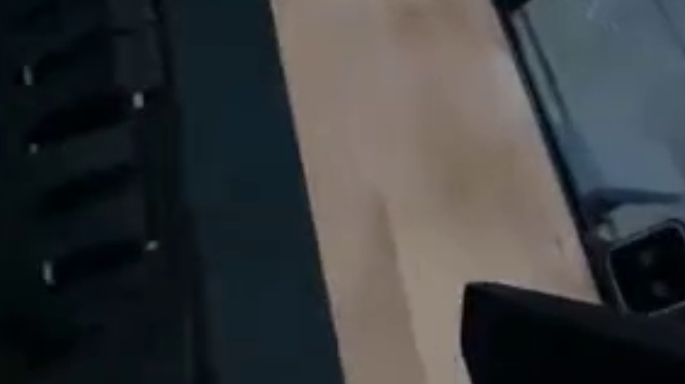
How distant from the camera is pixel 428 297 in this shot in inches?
12.92

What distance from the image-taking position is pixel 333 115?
35.0 cm

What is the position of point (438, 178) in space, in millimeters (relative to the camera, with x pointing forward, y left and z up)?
(385, -45, 7)

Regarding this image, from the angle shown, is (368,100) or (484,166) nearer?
(368,100)

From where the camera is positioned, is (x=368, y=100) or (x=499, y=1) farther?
(x=499, y=1)

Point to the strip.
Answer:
(212,222)

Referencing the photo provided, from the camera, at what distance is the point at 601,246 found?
0.447 meters

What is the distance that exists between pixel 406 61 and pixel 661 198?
2.870ft

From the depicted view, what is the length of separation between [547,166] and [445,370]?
20.4 centimetres

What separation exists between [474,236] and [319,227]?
105 mm

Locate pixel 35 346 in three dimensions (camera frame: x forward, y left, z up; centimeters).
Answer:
(17.7, 7.1, -3.6)

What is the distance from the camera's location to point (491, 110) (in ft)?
1.526

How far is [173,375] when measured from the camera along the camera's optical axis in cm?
8.2

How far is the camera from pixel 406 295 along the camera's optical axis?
1.049 ft

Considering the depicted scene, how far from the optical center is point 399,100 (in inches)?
15.61

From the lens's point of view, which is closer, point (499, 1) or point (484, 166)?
point (484, 166)

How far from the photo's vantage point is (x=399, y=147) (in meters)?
0.375

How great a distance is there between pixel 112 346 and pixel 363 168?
0.268 metres
